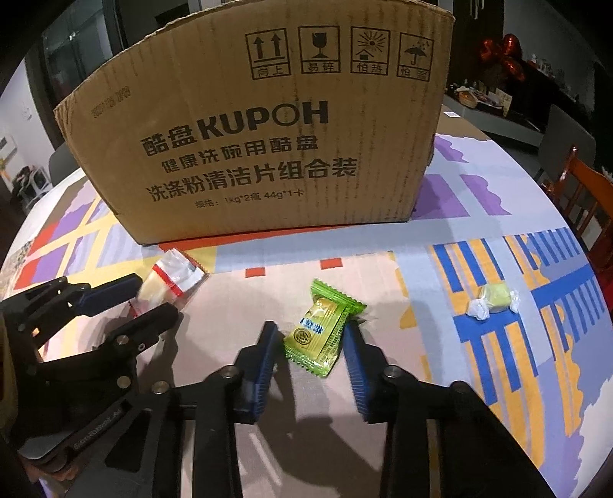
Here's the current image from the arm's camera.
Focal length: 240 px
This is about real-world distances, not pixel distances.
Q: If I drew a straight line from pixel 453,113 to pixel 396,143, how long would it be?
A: About 392 millimeters
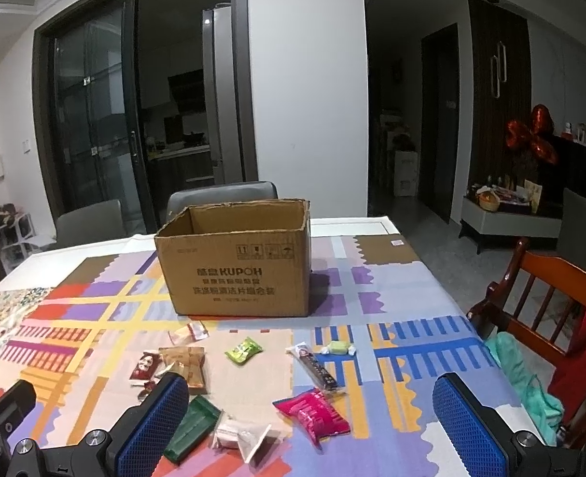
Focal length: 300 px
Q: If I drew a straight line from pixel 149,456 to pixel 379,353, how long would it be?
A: About 365 millimeters
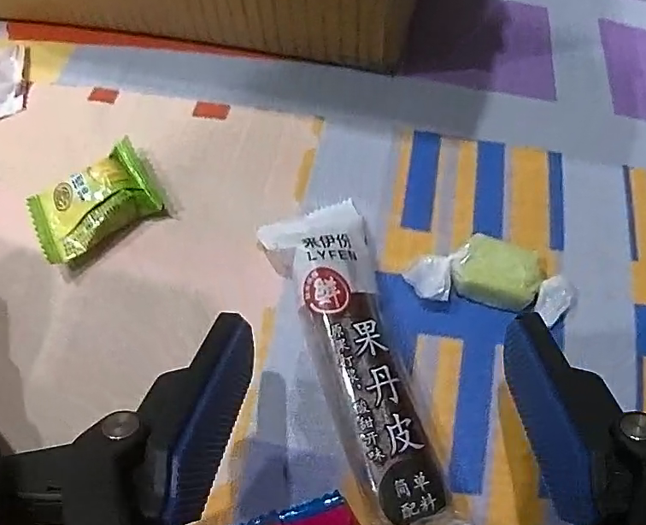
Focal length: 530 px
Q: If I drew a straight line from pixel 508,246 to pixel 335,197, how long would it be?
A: About 58 millimeters
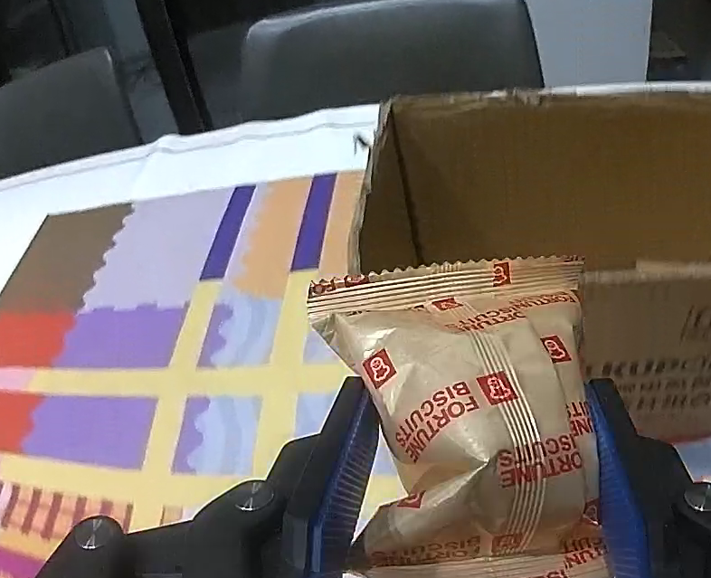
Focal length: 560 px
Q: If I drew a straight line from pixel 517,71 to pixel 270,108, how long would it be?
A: About 311 millimeters
